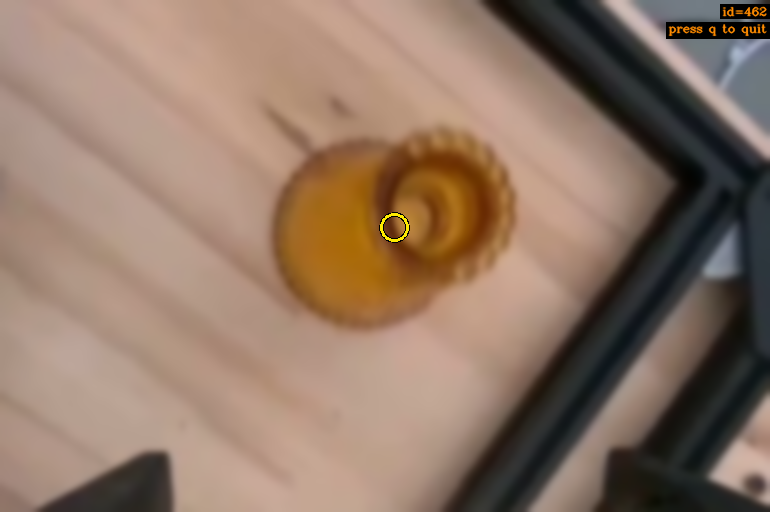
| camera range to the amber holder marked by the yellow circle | 174 millimetres |
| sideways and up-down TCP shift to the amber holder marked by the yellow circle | 6 millimetres right / 26 millimetres up |
